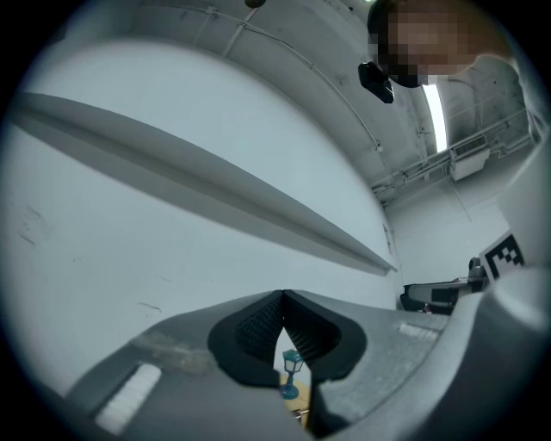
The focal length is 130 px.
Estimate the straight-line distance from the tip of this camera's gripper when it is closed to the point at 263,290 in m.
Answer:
0.452

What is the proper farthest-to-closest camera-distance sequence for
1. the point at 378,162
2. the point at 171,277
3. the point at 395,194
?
the point at 395,194 > the point at 378,162 > the point at 171,277

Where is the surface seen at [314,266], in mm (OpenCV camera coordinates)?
(215, 259, 730)

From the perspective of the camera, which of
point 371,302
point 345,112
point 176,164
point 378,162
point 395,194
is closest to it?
point 176,164

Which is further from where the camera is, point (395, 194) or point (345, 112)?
point (395, 194)

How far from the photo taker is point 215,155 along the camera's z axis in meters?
0.380

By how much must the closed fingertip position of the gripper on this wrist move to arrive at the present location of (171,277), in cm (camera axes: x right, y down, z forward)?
(-34.0, 12.0, 21.4)

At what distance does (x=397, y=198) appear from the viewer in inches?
93.18

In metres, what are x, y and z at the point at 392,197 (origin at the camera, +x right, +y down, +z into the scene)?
(2.569, -0.563, 2.359)

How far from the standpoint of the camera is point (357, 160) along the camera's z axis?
6.033 feet

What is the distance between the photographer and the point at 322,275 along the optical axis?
747 millimetres

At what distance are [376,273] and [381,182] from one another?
1.764 meters

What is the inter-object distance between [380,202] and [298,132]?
2794 mm

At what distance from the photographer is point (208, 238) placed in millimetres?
439

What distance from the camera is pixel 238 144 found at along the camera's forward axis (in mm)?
462

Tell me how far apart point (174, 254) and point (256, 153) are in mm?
491

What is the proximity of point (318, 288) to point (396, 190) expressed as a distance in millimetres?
2920

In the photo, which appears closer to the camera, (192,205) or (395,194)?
(192,205)

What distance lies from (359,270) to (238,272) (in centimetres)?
116.1

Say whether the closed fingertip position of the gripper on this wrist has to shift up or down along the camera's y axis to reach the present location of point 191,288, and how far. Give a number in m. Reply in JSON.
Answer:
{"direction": "down", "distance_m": 0.158}

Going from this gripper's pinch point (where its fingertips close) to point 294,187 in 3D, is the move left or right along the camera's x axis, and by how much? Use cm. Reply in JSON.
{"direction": "right", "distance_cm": 6.9}

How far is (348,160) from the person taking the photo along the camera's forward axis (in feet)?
5.554

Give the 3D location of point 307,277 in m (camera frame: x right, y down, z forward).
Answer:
(0.161, 0.300, 0.667)

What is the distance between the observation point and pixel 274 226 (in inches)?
25.35

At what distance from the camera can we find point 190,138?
1.106 feet

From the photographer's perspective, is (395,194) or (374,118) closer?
(374,118)

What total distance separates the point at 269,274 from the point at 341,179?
1.034m
